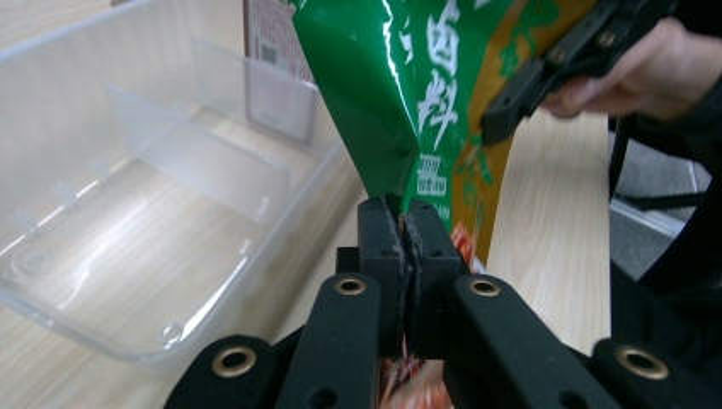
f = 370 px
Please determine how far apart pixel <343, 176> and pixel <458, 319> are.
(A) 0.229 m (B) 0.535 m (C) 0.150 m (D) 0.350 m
A
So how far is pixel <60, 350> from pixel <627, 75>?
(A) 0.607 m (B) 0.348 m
B
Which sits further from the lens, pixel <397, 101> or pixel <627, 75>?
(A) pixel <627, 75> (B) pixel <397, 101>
A
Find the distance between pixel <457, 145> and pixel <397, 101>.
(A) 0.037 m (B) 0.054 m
B
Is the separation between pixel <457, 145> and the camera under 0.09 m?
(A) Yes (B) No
B
